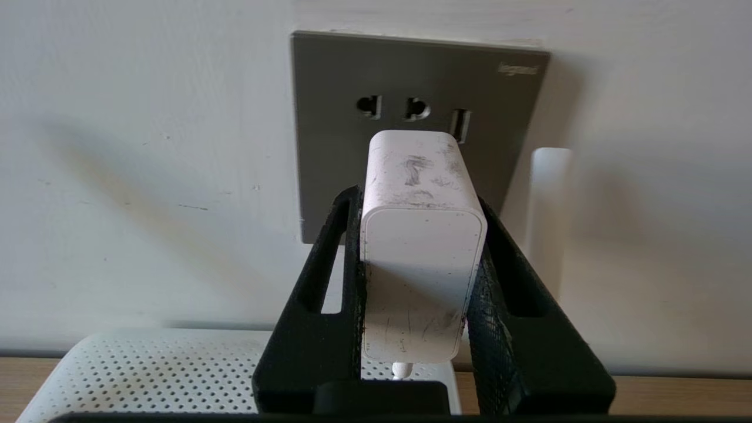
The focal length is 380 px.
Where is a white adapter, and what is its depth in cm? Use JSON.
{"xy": [424, 221], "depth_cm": 9.3}
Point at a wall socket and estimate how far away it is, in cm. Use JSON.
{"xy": [377, 83], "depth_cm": 13.7}
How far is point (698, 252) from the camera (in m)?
0.20
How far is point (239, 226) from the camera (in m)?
0.18
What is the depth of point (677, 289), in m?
0.22
